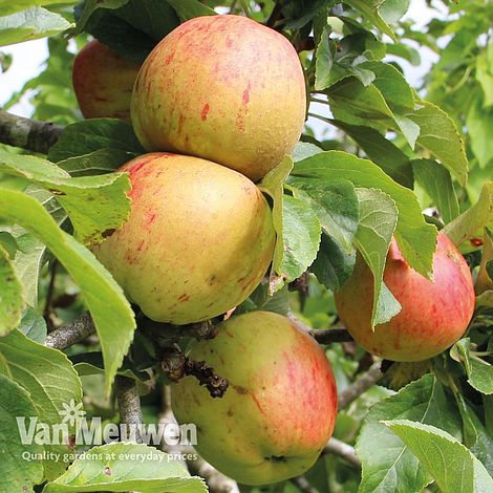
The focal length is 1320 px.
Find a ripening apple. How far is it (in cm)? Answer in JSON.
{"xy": [190, 239], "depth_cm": 54.7}
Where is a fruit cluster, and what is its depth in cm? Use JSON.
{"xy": [231, 239], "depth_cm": 55.4}
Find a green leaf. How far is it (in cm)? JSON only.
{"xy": [378, 179], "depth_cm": 60.8}
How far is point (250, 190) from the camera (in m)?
0.57
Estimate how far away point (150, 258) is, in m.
0.55
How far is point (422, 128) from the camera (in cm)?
69.6
